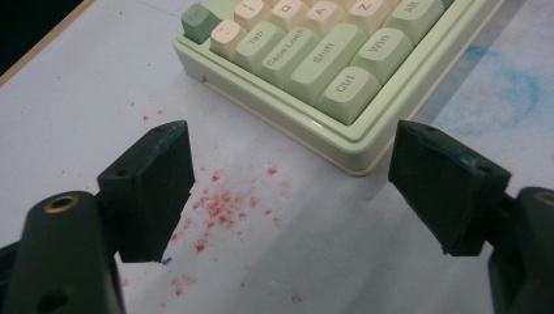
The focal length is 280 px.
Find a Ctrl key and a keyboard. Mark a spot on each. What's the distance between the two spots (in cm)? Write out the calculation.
Ctrl key: pixel (346, 96), depth ~ 11.1 cm
Keyboard: pixel (333, 67), depth ~ 12.1 cm
Offset in the image plane ~ 1.5 cm
Depth offset = 12.1 - 11.1 = 1.0 cm
Distance = sqrt(offset in the image plane**2 + depth offset**2) = sqrt(1.5**2 + 1.0**2) = 1.8 cm
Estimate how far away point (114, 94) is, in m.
0.224
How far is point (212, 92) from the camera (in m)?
0.185
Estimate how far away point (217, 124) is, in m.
0.169
